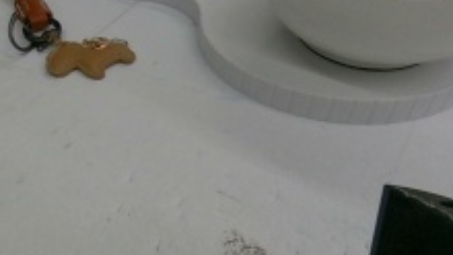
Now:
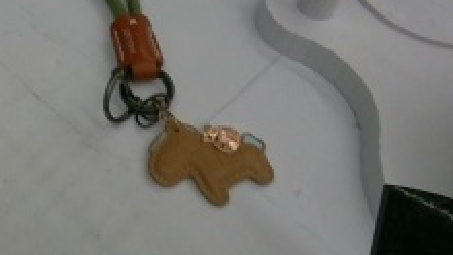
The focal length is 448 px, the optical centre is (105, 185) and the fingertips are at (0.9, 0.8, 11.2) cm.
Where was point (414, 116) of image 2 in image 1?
[225, 6]
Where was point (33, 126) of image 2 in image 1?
out of view
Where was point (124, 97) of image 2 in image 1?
[26, 35]
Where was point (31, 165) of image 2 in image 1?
out of view
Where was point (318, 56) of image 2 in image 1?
out of view
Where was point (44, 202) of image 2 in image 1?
out of view
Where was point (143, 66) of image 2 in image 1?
[37, 18]
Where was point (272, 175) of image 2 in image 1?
[135, 57]
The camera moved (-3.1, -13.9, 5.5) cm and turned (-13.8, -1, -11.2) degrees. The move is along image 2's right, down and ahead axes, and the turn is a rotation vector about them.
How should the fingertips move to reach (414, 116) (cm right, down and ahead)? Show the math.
Match in image 1: (225, 6)
Lens distortion: small
With the camera's turn undone = (225, 6) rotated by (13.8, 1, 11.2) degrees = (299, -103)
Shift in y = -103 - 116 = -219 px
Pixels from centre = -103 - 185 = -288 px
Depth = (focal length * move down - pixels from centre * move ahead) / shift = (448 * (-13.9) - (-288) * 5.5) / (-219) = (-6227.2 - (-1584)) / (-219) = -4643.2 / (-219) = 21.2 cm
Right of the camera ~ 14.8 cm
Down from the camera ~ -3.3 cm
From the fingertips = (right, down, depth) - fingertips = (14.8, -3.3, 21.2) - (0.9, 0.8, 11.2) = (13.9, -4.1, 10.0) cm
Between the fingers? no
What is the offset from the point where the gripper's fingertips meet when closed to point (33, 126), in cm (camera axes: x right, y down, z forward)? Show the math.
Match in image 1: out of view, so can't triangulate
Depth ~ 22.1 cm
Right of the camera = (x - centre x) * depth / focal length = (33 - 105) * 22.1 / 448 = -3.6 cm
Down from the camera = (y - centre y) * depth / focal length = (126 - 185) * 22.1 / 448 = -2.9 cm
From the fingertips = (right, down, depth) - fingertips = (-3.6, -2.9, 22.1) - (0.9, 0.8, 11.2) = (-4.5, -3.7, 10.9) cm
Between the fingers? no
